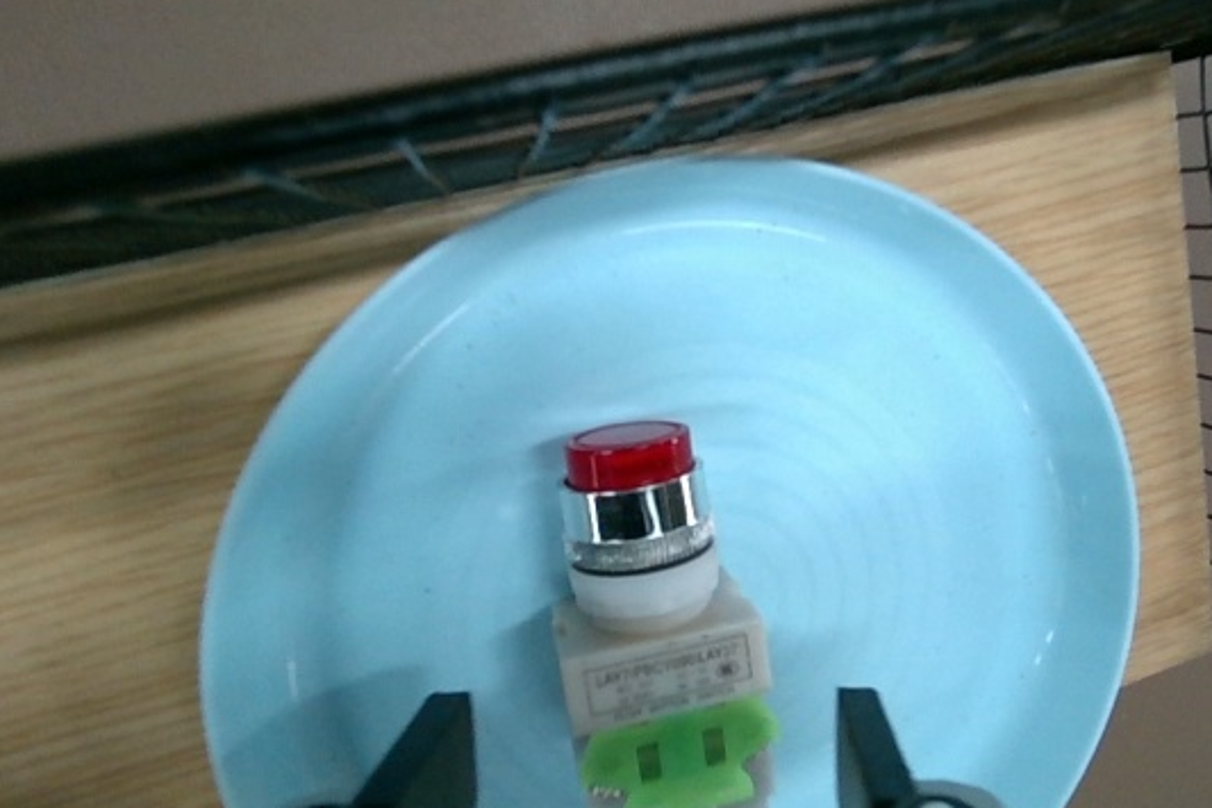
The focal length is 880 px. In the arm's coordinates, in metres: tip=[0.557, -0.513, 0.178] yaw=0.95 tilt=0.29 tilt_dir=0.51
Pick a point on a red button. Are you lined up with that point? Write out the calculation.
Red button: at (651, 627)
Where the gripper would land: (647, 705)
Error right in the picture ≈ 0.002 m
Error up in the picture ≈ 0.013 m
Picture right, in the arm's axes = (cos(yaw), sin(yaw)) = (cos(0.95), sin(0.95)) = (0.582, 0.813)
Picture up, in the arm's axes = (-sin(yaw), cos(yaw)) = (-0.813, 0.582)
Move = error right * picture right + error up * picture up = 0.002 * (0.582, 0.813) + 0.013 * (-0.813, 0.582) = (-0.009, 0.009) m
Target = tip + move = (0.557, -0.513) + (-0.009, 0.009) = (0.548, -0.504) m
Distance to move = sqrt((-0.009)^2 + 0.009^2) = 0.013 m
Lined up (within 0.02 m)? 0.013 < 0.02, so yes
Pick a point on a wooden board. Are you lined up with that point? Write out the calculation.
Wooden board: at (114, 456)
Where the gripper would land: (647, 705)
Error right in the picture ≈ -0.106 m
Error up in the picture ≈ 0.045 m
Picture right, in the arm's axes = (cos(yaw), sin(yaw)) = (cos(0.95), sin(0.95)) = (0.582, 0.813)
Picture up, in the arm's axes = (-sin(yaw), cos(yaw)) = (-0.813, 0.582)
Move = error right * picture right + error up * picture up = -0.106 * (0.582, 0.813) + 0.045 * (-0.813, 0.582) = (-0.098, -0.060) m
Target = tip + move = (0.557, -0.513) + (-0.098, -0.060) = (0.459, -0.573) m
Distance to move = sqrt((-0.098)^2 + (-0.060)^2) = 0.115 m
Lined up (within 0.02 m)? 0.115 >= 0.02, so no
